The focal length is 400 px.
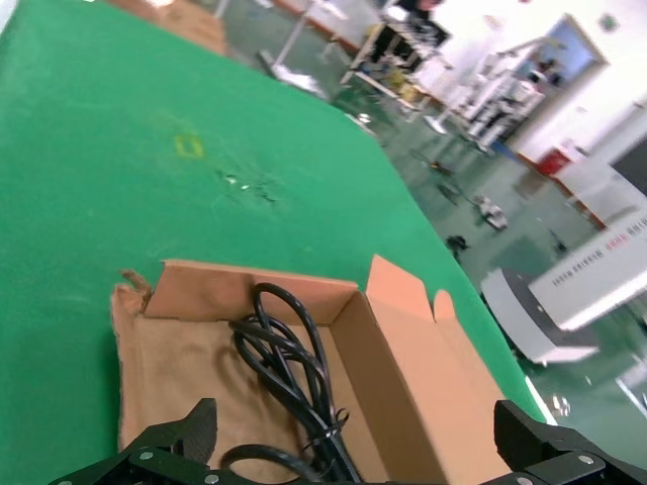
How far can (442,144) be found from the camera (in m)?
4.76

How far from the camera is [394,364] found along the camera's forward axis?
0.32m

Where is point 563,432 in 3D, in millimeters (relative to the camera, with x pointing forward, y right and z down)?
(116, 70, 56)

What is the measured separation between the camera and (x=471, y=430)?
35.6 cm

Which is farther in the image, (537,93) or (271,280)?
(537,93)

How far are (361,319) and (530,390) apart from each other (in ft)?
0.97

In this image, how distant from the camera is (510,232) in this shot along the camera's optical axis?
3860 millimetres

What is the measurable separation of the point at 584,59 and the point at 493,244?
161.30 inches

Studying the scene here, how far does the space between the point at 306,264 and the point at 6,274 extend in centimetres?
25.6

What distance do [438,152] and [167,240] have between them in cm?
442.8

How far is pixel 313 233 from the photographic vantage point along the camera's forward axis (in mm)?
475

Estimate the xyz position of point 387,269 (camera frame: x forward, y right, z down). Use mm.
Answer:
(417, 65, 26)

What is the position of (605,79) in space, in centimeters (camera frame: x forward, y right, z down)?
(565.0, 403.1, -239.3)

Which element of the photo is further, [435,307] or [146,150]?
[435,307]

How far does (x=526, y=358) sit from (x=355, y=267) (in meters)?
2.05

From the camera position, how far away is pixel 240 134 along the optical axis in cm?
53.2

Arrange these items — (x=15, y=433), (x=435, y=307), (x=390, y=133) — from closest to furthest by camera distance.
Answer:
1. (x=15, y=433)
2. (x=435, y=307)
3. (x=390, y=133)

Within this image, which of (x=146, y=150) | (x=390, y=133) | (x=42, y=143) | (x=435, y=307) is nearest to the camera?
(x=42, y=143)

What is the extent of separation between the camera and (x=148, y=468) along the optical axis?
94mm

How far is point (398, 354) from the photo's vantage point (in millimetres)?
335

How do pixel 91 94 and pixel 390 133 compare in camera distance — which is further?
pixel 390 133

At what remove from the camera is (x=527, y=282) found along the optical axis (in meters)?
2.29

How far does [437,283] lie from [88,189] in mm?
442
